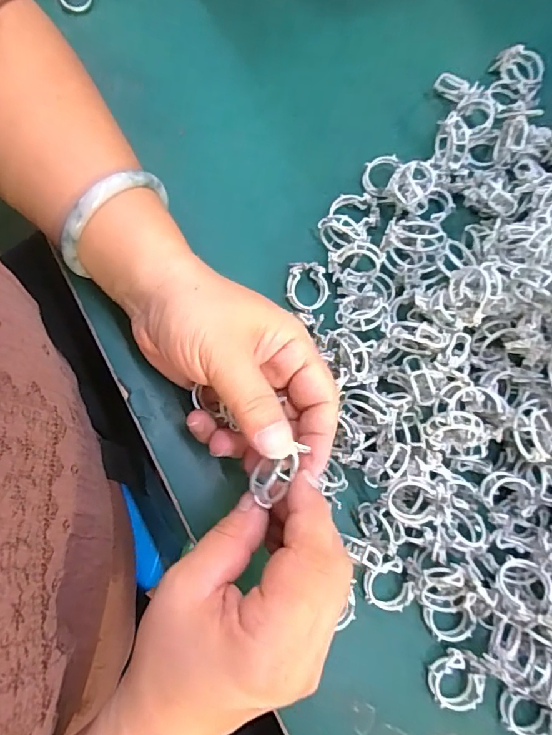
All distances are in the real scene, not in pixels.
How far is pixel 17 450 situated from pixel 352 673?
22.0cm

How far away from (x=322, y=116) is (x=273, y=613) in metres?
0.31

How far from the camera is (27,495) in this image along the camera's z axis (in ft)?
0.61

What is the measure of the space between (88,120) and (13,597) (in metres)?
0.23

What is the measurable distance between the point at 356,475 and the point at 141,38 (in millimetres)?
330

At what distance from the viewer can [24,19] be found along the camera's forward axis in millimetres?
232

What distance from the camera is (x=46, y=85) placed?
0.763 ft

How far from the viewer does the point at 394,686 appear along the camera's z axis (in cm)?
28.6

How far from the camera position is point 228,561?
20.9 cm

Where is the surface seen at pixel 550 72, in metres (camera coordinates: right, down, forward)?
(0.184, -0.208, 0.390)

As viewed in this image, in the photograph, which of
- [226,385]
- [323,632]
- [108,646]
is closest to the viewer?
[323,632]

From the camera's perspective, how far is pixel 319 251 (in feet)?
1.07

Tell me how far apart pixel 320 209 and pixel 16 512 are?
10.25 inches

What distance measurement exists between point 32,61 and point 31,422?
0.19 metres

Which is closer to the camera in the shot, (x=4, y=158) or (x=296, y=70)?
(x=4, y=158)

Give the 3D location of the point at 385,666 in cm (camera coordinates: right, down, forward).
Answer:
(5.5, 16.6, 28.7)

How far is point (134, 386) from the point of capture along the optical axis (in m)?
0.28

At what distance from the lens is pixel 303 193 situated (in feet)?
1.10

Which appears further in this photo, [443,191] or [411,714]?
[443,191]

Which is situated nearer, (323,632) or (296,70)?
(323,632)

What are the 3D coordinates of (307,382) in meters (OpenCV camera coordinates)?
(0.011, 0.007, 0.244)

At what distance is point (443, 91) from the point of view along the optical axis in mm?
361

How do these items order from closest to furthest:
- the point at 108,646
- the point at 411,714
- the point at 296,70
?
the point at 411,714 → the point at 108,646 → the point at 296,70
